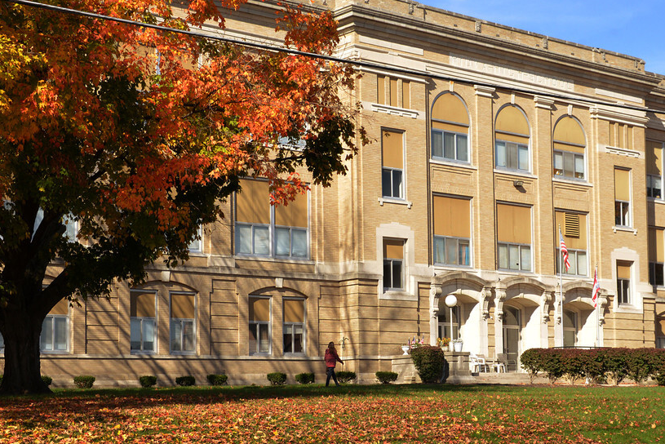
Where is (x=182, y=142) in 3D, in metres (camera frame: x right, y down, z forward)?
(-2.87, -1.53, 19.69)

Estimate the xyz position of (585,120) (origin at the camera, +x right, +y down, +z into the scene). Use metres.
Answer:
(12.19, -4.90, 48.59)

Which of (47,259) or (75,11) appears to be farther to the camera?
(47,259)

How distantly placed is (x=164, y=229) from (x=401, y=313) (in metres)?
22.2

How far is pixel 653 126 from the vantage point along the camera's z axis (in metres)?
52.8

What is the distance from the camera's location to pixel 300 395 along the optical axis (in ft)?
79.5

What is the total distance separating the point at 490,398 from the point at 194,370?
16.7 meters

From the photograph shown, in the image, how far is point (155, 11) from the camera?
64.9ft

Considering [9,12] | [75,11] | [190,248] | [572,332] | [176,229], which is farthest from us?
[572,332]

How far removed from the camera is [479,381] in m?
38.2

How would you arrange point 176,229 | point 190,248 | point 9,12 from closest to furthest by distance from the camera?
point 9,12 → point 176,229 → point 190,248

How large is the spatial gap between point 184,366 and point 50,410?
1991cm

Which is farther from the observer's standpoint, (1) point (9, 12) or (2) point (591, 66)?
(2) point (591, 66)

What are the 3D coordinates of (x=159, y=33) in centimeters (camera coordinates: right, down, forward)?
(-330, -361, 1961)

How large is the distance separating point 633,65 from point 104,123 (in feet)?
124

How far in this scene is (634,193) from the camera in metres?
49.9

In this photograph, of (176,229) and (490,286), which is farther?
(490,286)

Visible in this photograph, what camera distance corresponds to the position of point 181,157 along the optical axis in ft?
63.8

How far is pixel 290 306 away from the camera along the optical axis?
134 ft

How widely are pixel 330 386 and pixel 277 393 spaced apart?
22.4ft

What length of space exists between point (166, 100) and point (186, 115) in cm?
77

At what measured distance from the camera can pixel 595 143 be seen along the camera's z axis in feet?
159

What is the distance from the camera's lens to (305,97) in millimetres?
21351
